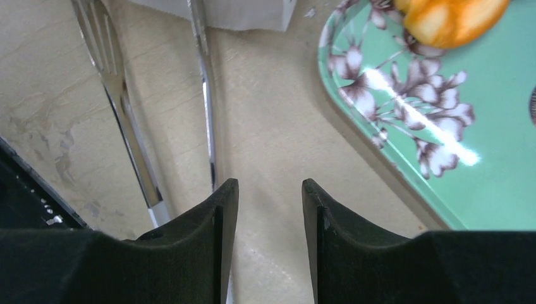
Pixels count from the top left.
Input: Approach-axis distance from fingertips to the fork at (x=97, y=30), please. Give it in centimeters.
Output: About 11.1 centimeters along the axis.
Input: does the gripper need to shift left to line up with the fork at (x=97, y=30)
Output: yes
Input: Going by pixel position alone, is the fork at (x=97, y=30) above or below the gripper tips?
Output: In the picture, the fork at (x=97, y=30) is above the gripper tips.
